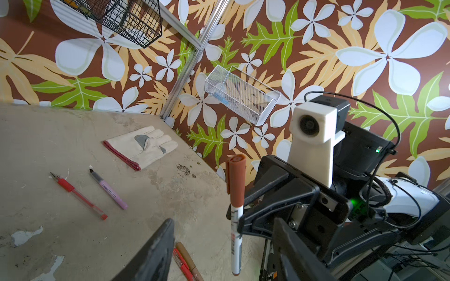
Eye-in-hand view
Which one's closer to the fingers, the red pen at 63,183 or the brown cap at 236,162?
The brown cap

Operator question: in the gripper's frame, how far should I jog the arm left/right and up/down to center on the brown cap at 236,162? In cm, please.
Right 1.0 centimeters; up 2.5 centimeters

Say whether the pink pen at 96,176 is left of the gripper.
Yes

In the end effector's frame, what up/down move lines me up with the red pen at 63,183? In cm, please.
Down 12.0 centimeters

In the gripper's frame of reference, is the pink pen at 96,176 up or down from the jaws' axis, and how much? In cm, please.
Down 14.2 centimeters

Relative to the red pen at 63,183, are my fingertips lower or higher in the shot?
Lower

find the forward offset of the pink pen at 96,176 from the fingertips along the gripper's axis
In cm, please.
Approximately 22.4 centimeters

